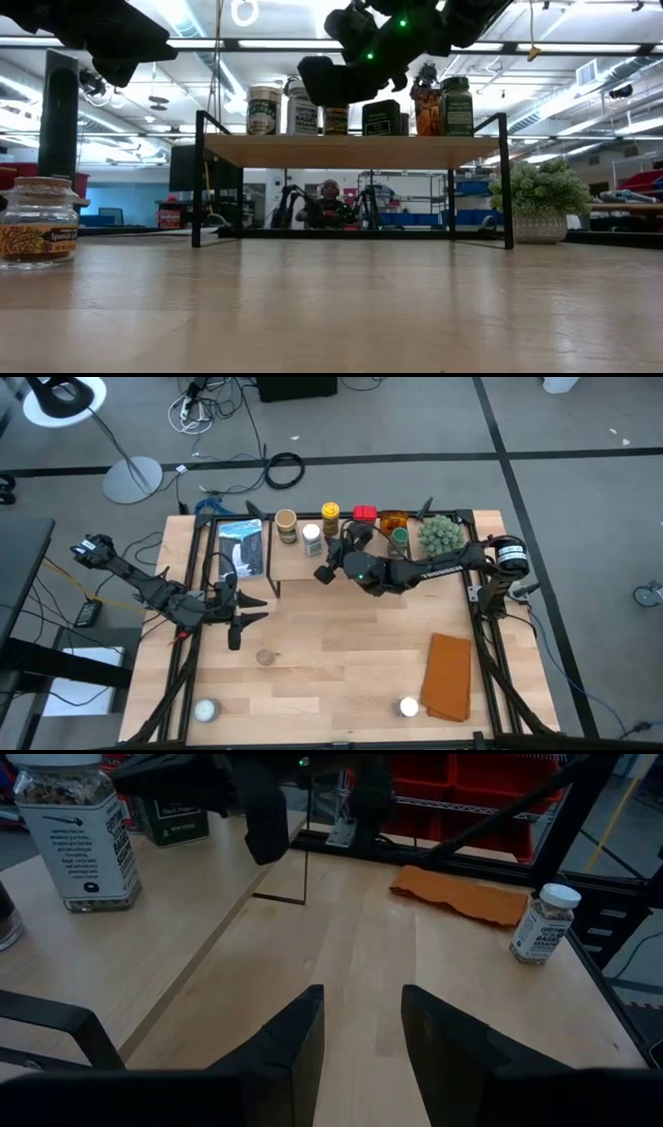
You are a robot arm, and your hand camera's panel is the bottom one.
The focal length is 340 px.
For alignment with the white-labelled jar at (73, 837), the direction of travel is left.
